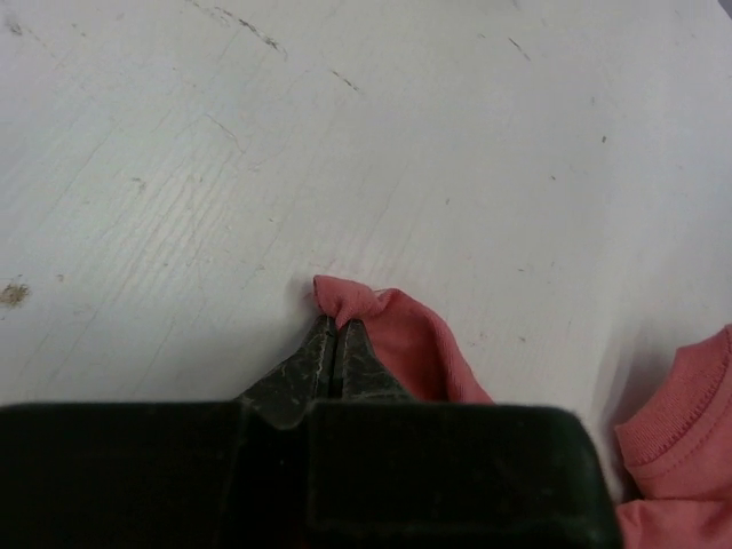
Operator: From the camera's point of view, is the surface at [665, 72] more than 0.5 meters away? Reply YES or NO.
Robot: NO.
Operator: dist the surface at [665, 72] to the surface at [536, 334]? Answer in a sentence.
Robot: The real-world distance between the surface at [665, 72] and the surface at [536, 334] is approximately 0.207 meters.
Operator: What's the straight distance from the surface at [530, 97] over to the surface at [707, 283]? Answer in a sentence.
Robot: The vector from the surface at [530, 97] to the surface at [707, 283] has a length of 0.167 meters.
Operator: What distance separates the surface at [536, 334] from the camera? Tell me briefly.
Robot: The surface at [536, 334] sits 0.198 meters from the camera.
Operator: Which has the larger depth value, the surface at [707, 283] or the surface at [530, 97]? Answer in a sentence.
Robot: Comparing the surface at [530, 97] and the surface at [707, 283], the more distant object is the surface at [707, 283].
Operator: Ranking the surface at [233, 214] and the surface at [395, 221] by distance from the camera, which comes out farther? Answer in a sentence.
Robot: Between the surface at [233, 214] and the surface at [395, 221], the greater distance from the camera belongs to the surface at [395, 221].
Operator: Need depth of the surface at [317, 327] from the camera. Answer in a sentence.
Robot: Relative to the camera, the surface at [317, 327] sits at a depth of 0.134 meters.
